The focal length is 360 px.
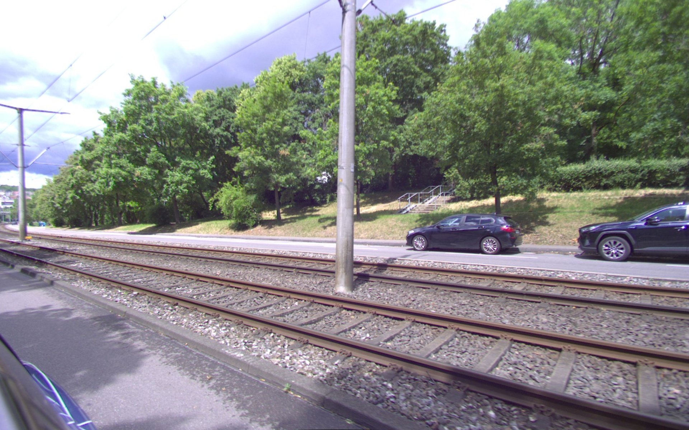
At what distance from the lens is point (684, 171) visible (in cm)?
1844

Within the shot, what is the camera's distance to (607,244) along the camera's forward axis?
10377mm

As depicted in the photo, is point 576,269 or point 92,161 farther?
point 92,161

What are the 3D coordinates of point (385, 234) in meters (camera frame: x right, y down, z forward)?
(2.54, 1.13, 19.57)

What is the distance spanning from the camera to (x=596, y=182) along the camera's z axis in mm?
20612

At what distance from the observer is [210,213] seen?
161 ft

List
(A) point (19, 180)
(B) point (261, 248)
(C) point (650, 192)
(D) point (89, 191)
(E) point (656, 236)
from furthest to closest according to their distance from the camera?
(D) point (89, 191) > (A) point (19, 180) > (C) point (650, 192) > (B) point (261, 248) > (E) point (656, 236)

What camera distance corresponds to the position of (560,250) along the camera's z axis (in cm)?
1275

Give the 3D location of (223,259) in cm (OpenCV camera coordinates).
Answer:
(-380, 148, 1180)

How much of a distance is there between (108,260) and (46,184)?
75.6m

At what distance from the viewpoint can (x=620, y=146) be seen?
3206cm

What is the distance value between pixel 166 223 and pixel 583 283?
40256mm

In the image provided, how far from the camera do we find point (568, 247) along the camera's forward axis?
1310 centimetres

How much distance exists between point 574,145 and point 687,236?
17.1 meters

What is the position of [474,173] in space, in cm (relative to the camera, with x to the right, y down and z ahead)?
(596, -173, 1576)

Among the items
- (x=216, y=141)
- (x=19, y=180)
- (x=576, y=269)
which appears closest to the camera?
(x=576, y=269)

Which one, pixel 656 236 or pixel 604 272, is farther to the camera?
pixel 656 236

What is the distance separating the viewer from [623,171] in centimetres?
1957

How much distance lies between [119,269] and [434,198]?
2449cm

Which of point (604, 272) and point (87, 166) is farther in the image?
point (87, 166)

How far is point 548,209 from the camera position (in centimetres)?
1996

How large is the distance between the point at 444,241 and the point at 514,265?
4.02 meters

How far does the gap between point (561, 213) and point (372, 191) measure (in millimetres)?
25583
